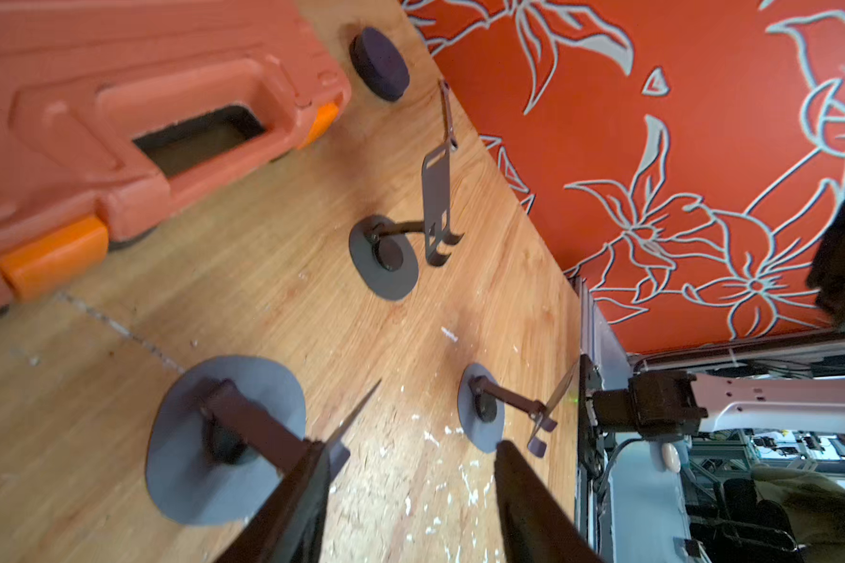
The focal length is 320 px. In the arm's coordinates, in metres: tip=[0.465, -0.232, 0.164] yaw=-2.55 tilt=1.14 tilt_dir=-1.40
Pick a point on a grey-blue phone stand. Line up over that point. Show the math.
Grey-blue phone stand: at (225, 434)
Going straight down, the gripper lands at: (250, 461)
Offset right in the picture ≈ -0.017 m
Offset up in the picture ≈ 0.013 m
Picture right, in the arm's axes = (cos(yaw), sin(yaw)) = (cos(-2.55), sin(-2.55)) = (-0.830, -0.558)
Picture up, in the arm's axes = (-sin(yaw), cos(yaw)) = (0.558, -0.830)
Move = offset right · picture right + offset up · picture up = -0.017 · (-0.830, -0.558) + 0.013 · (0.558, -0.830) = (0.021, -0.001) m
Goal = tip + move = (0.465, -0.232) + (0.021, -0.001) = (0.486, -0.233) m
Distance to move = √(0.021² + (-0.001)²) = 0.021 m
Lined up before the move (within 0.02 m)? 0.021 ≥ 0.02, so no
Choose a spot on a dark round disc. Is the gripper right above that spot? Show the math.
Dark round disc: at (378, 64)
Going straight down, the gripper lands at: (250, 461)
Offset right in the picture ≈ 0.046 m
Offset up in the picture ≈ 0.392 m
Picture right, in the arm's axes = (cos(yaw), sin(yaw)) = (cos(-2.55), sin(-2.55)) = (-0.830, -0.558)
Picture up, in the arm's axes = (-sin(yaw), cos(yaw)) = (0.558, -0.830)
Move = offset right · picture right + offset up · picture up = 0.046 · (-0.830, -0.558) + 0.392 · (0.558, -0.830) = (0.181, -0.351) m
Goal = tip + move = (0.465, -0.232) + (0.181, -0.351) = (0.646, -0.583) m
Distance to move = √(0.181² + (-0.351)²) = 0.395 m
Lined up (within 0.02 m)? 0.395 ≥ 0.02, so no
